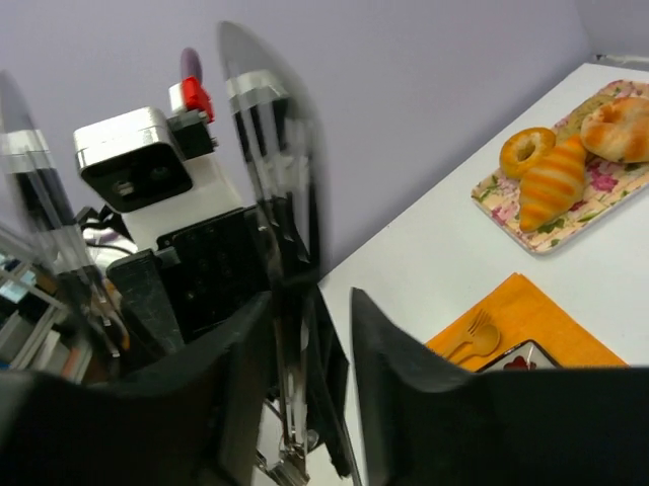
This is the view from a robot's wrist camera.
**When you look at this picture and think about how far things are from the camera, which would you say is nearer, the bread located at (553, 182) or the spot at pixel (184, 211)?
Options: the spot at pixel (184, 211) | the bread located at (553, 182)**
the spot at pixel (184, 211)

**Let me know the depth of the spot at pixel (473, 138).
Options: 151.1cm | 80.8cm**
80.8cm

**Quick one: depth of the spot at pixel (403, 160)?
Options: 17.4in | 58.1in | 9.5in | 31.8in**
31.8in

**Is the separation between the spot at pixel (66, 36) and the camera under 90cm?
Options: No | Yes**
Yes

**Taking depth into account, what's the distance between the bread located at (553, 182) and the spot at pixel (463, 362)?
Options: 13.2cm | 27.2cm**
27.2cm

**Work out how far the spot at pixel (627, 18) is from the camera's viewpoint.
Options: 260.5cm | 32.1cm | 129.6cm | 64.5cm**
64.5cm

